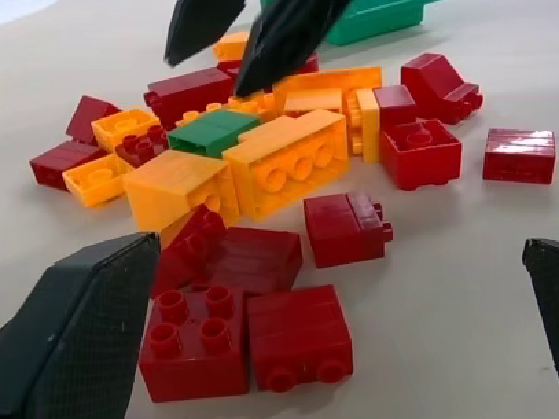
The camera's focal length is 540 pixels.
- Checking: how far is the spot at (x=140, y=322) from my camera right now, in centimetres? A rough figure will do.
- 9 cm
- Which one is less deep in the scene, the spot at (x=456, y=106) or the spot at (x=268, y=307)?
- the spot at (x=268, y=307)
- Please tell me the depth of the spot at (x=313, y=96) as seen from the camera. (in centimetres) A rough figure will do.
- 32 cm
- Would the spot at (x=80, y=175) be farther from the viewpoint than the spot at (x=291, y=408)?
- yes
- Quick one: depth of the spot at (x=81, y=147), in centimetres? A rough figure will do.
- 32 cm
